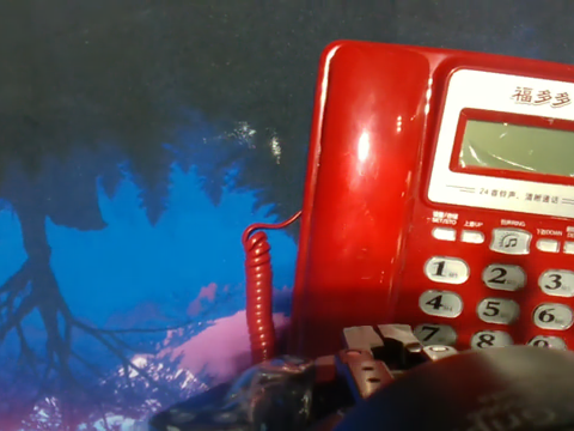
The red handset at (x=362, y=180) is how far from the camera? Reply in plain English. The camera is separated from the red handset at (x=362, y=180) by 28 centimeters.
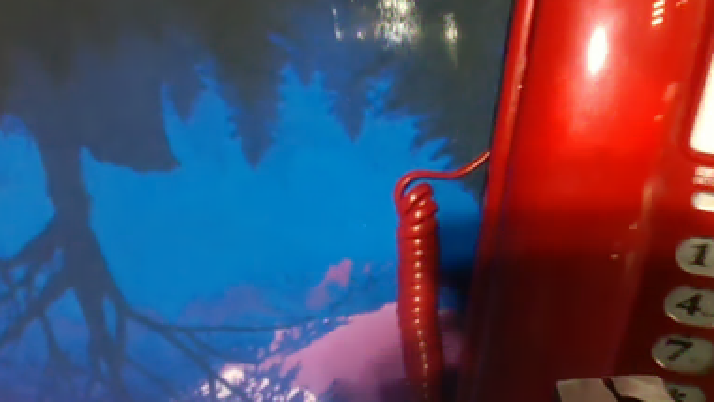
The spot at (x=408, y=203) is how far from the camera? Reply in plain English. The camera is separated from the spot at (x=408, y=203) by 32 centimeters.
